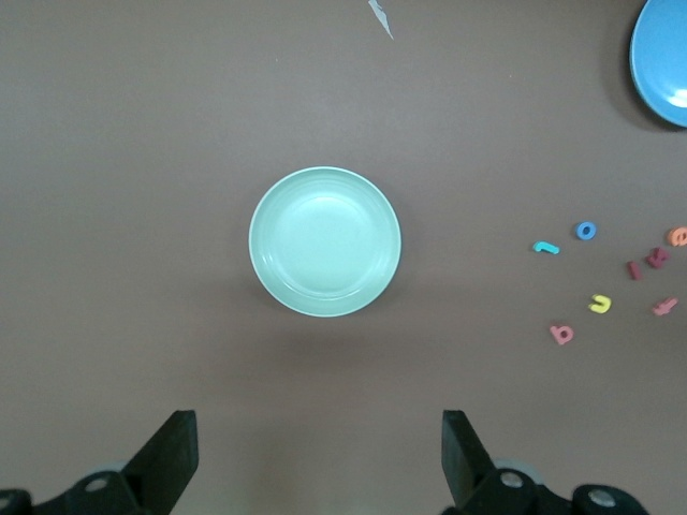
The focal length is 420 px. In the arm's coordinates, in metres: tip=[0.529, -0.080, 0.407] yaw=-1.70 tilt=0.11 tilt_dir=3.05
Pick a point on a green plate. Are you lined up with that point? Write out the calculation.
Green plate: at (325, 241)
Going straight down, the gripper lands at: (337, 248)
Error right in the image ≈ -0.015 m
Error up in the image ≈ 0.010 m
Image right, in the arm's axes = (cos(yaw), sin(yaw)) = (cos(-1.70), sin(-1.70)) = (-0.129, -0.992)
Image up, in the arm's axes = (-sin(yaw), cos(yaw)) = (0.992, -0.129)
Move = error right * image right + error up * image up = -0.015 * (-0.129, -0.992) + 0.010 * (0.992, -0.129) = (0.012, 0.014) m
Target = tip + move = (0.529, -0.080) + (0.012, 0.014) = (0.541, -0.066) m
Distance to move = sqrt(0.012^2 + 0.014^2) = 0.018 m
Lined up (within 0.02 m)? 0.018 < 0.02, so yes
